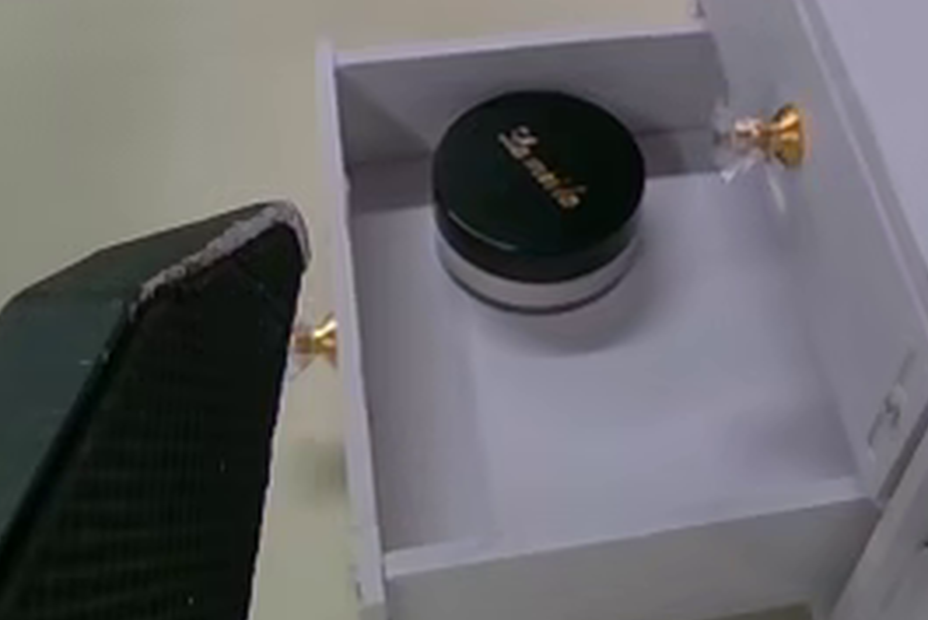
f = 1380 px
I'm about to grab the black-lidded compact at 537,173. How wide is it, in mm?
49 millimetres
